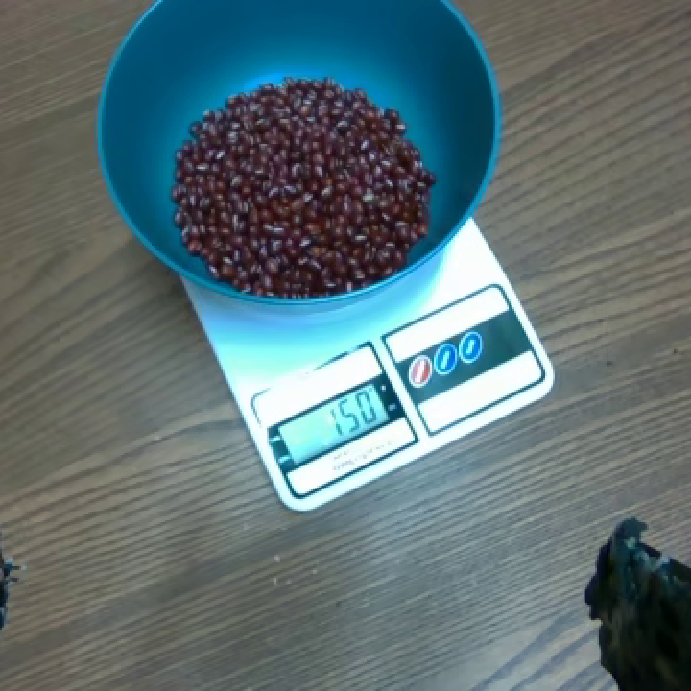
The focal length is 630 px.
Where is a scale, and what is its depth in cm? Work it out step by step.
Location: (371, 377)
Endpoints: (237, 401), (508, 278)
Span in pixels = √((508 − 237)² + (401 − 278)²) = 298 px
Actual span ≈ 15.3 cm
Depth = focal length × actual span ÷ span in pixels = 630 × 15.3 ÷ 298 = 32.3 cm
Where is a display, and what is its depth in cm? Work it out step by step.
Location: (350, 415)
Endpoints: (289, 446), (381, 400)
Span in pixels = √((381 − 289)² + (446 − 400)²) = 103 px
Actual span ≈ 5.2 cm
Depth = focal length × actual span ÷ span in pixels = 630 × 5.2 ÷ 103 = 31.8 cm
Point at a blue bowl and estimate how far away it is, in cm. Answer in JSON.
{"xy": [204, 48], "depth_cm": 30.4}
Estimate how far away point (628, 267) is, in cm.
34.4
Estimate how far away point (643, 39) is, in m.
0.38
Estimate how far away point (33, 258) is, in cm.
35.8
